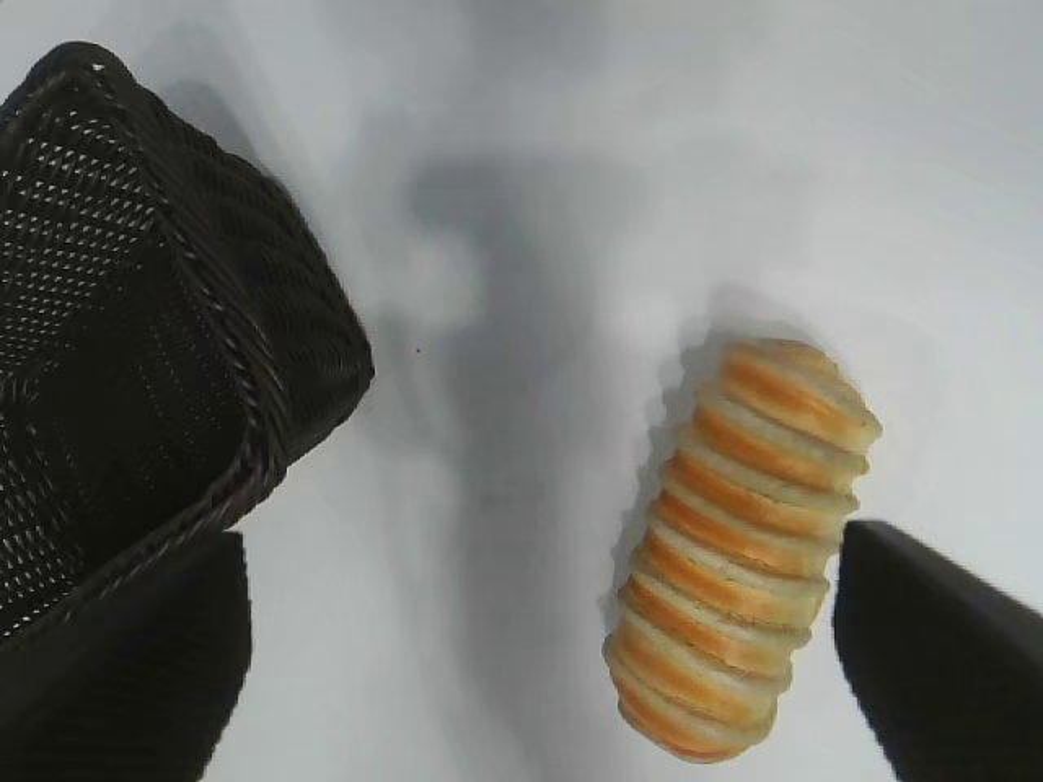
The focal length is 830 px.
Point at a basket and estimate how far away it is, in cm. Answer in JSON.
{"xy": [186, 349], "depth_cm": 38.7}
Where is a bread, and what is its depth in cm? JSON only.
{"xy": [722, 595], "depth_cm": 26.1}
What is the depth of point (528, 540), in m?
0.34
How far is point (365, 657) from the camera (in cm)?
36.8
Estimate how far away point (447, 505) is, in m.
0.35
